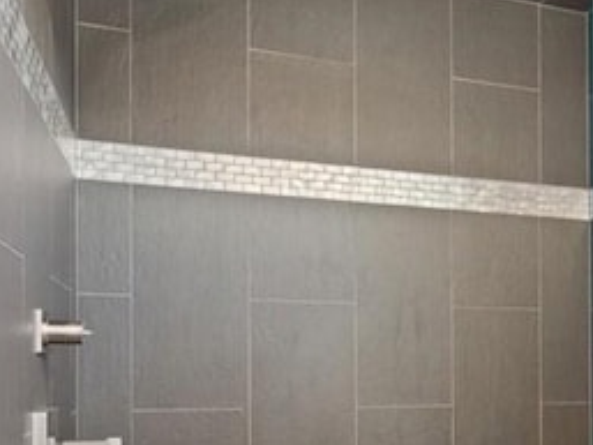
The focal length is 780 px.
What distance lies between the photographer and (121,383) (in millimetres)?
2158

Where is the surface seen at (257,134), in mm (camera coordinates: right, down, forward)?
(-97, -244, 2308)

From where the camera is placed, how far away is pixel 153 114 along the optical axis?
7.43 ft

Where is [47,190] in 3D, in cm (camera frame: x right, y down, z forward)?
(-48, -6, 172)

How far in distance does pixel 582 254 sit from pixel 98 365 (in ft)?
4.91

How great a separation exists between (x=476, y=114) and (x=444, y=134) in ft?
0.46

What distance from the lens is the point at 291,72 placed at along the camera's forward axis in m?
2.35

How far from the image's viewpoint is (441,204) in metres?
2.39

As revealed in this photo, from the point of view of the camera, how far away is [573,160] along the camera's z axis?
251 centimetres

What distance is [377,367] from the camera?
7.49ft

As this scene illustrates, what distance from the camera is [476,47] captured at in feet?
8.16

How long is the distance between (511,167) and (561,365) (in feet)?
2.18

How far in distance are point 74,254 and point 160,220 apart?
23 centimetres

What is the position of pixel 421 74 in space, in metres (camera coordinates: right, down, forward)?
(0.39, -0.45, 2.43)

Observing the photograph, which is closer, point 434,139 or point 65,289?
point 65,289

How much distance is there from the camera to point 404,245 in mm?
2348

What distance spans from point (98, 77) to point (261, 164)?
0.47 meters

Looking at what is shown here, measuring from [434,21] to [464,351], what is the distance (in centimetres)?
103

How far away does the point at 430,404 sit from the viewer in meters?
2.30
